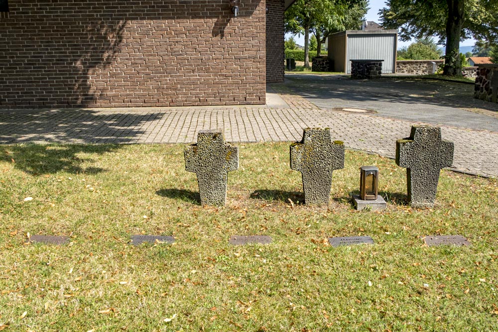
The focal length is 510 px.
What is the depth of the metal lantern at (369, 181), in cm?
556.6
